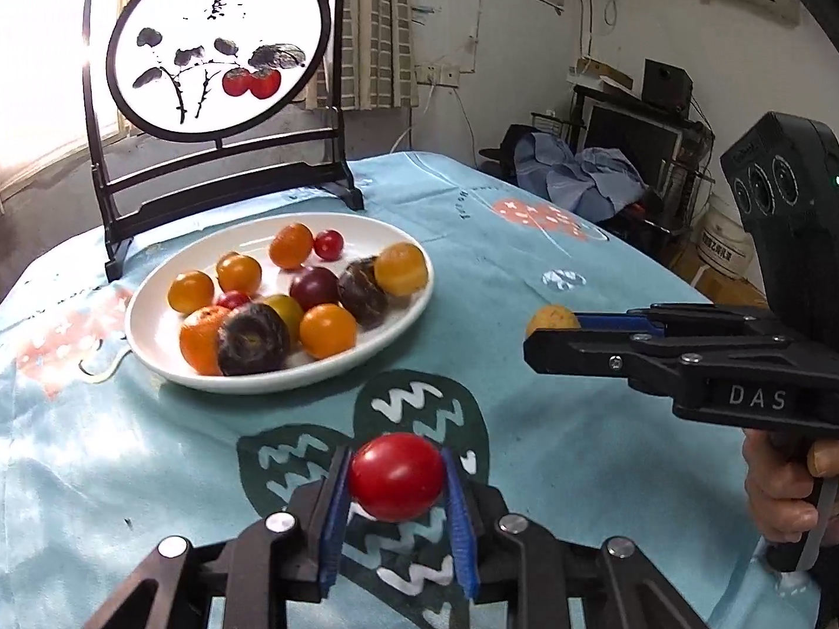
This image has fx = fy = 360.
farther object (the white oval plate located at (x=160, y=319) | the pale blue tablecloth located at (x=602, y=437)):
The white oval plate.
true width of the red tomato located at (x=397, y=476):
2.9 cm.
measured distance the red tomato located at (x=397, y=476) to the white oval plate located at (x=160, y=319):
26.2 cm.
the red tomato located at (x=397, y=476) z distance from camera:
10.2 cm.
